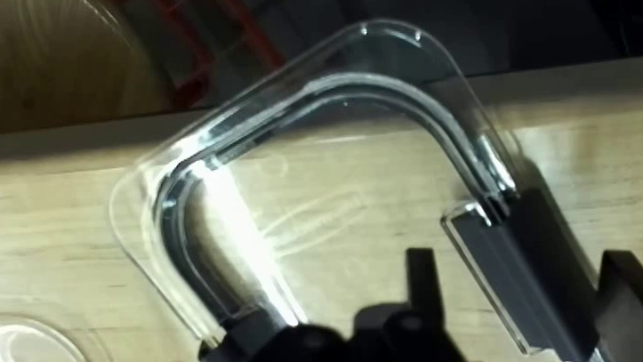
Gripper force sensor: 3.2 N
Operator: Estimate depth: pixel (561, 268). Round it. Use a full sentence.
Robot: From the lens, pixel (561, 268) is about 20 cm away.
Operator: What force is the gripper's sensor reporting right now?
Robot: 3.2 N
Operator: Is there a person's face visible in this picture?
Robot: No, there isn't.
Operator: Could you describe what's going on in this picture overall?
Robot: A clear plastic piece with a raised, rounded rim lies over a pale wooden surface, with bright glare reflecting off it. Dark gripper parts reach in from the bottom and right, and a round clear edge peeks in at the lower left. Beyond the wood, the background is dark with some red bars or strips near the top left.
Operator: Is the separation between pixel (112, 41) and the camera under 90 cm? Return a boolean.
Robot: True
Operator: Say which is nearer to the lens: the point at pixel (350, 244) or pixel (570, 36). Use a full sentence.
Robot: Of pixel (570, 36) and the point at pixel (350, 244), the one nearer the lens is the point at pixel (350, 244).
